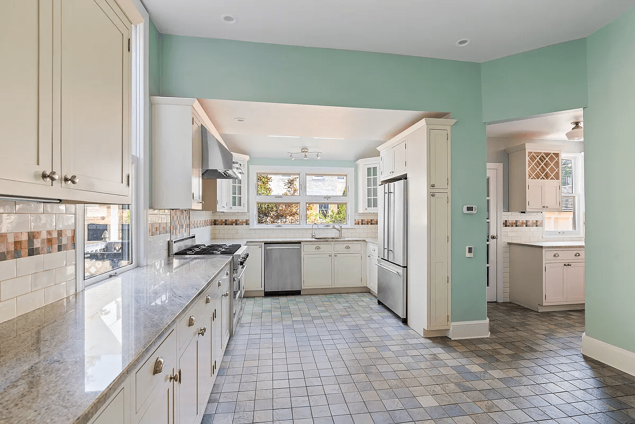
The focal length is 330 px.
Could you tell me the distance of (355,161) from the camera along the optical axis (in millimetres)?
6477

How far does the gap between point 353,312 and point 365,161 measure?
2.91 m

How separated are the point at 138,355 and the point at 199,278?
1.19 meters

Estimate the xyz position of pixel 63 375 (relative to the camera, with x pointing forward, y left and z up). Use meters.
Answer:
(0.88, 0.68, -0.44)

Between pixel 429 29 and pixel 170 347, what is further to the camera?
pixel 429 29

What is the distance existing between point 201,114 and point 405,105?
207 cm

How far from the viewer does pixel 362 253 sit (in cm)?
579

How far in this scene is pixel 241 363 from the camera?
9.65 ft

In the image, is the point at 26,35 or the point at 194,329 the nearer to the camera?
the point at 26,35

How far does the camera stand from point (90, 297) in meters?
1.73

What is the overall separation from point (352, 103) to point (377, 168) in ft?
9.46

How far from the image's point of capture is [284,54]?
3.23m

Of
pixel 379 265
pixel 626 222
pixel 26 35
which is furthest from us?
pixel 379 265

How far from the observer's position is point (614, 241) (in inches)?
115

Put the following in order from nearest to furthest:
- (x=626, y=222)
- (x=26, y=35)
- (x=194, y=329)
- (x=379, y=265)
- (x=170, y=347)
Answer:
1. (x=26, y=35)
2. (x=170, y=347)
3. (x=194, y=329)
4. (x=626, y=222)
5. (x=379, y=265)

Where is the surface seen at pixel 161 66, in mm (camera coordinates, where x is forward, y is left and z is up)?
(3039, 1442, 1340)

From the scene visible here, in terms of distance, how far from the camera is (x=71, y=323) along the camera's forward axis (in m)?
1.31

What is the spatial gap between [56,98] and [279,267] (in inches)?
179

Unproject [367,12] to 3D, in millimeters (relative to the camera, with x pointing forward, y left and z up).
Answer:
(2664, -404, 1611)

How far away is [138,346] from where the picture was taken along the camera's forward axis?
1.08m

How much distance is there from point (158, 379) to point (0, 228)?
88cm

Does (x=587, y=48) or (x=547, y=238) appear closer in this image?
(x=587, y=48)

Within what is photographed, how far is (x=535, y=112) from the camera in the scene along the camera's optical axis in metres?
3.33
